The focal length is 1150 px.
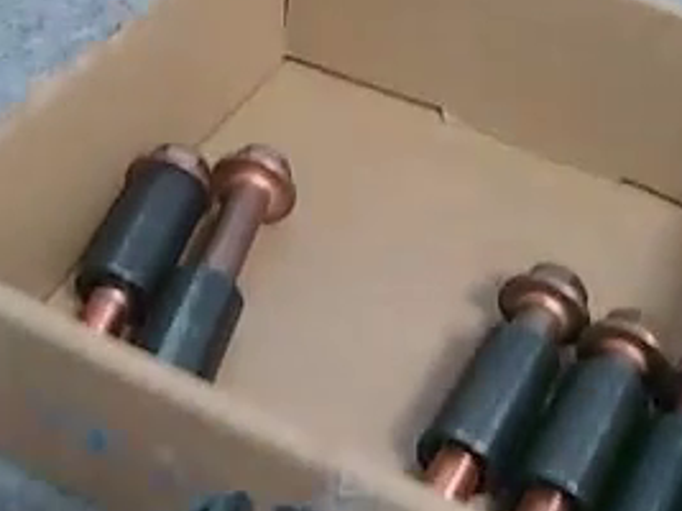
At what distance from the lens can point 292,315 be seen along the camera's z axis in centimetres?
25.9

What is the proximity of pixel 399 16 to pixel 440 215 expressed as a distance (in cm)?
5.3

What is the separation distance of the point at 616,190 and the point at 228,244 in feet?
0.340

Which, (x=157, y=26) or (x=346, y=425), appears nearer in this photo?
(x=346, y=425)

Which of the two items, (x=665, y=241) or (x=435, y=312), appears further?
(x=665, y=241)

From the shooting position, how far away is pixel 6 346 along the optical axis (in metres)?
0.198

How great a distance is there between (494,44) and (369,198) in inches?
1.93

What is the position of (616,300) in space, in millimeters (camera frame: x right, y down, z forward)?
(65, 11, 270)

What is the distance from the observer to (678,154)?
28.1cm

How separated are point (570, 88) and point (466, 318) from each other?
6.6 cm

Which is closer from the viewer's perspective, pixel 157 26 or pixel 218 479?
pixel 218 479

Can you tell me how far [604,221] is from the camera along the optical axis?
0.946 ft

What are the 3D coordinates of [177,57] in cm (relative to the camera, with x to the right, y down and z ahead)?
(-3.9, -4.7, 27.5)

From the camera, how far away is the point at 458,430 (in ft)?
0.730

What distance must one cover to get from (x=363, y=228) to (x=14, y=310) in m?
0.109

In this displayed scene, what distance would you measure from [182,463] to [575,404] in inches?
3.22

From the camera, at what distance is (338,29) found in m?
0.307

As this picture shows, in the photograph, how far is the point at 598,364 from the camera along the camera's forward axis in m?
0.237

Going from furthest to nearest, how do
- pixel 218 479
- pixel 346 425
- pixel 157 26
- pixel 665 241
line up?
pixel 665 241 > pixel 157 26 > pixel 346 425 > pixel 218 479

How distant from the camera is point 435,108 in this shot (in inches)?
12.18

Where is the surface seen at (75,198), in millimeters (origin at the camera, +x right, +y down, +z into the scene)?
(-59, -13, 255)

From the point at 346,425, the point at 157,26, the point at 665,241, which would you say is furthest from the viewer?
the point at 665,241

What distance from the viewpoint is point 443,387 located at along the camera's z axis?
248mm
